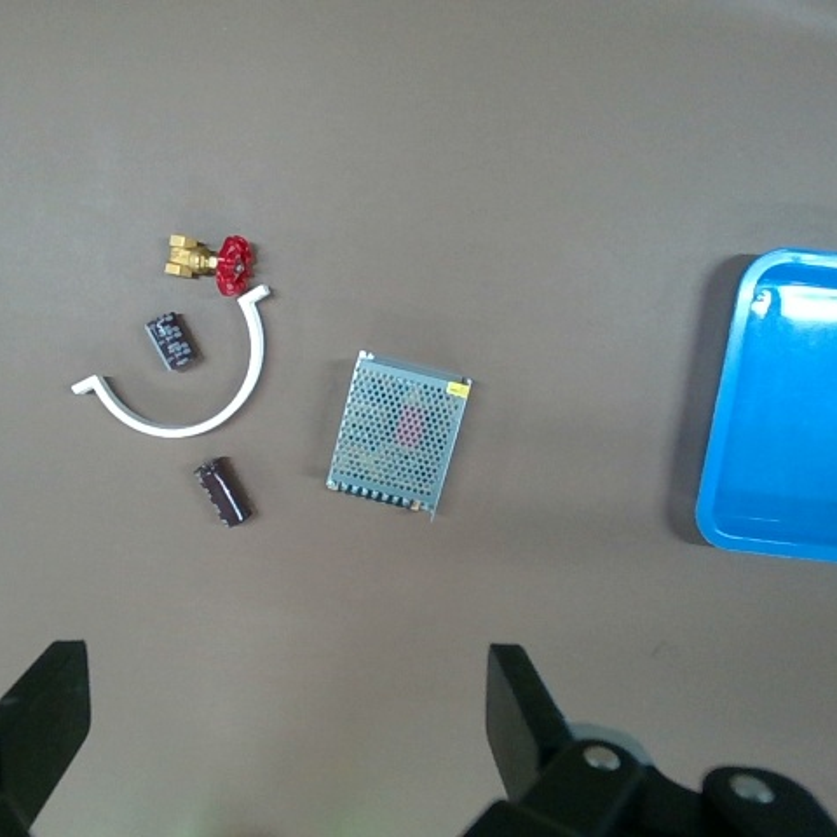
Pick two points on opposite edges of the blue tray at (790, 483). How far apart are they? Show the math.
Physical size ≈ 26.5 cm
Edge pixels: (789, 250), (789, 555)
Size in pixels = 555 - 250 = 305 px
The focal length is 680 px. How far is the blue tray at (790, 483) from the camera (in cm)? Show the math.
Depth = focal length * physical size / size in pixels = 680 * 26.5 / 305 = 59.1 cm
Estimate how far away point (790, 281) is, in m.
0.587
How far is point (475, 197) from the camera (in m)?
0.593
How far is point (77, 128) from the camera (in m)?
0.598
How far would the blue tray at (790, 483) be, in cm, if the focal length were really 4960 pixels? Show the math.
Depth = focal length * physical size / size in pixels = 4960 * 26.5 / 305 = 431.0 cm
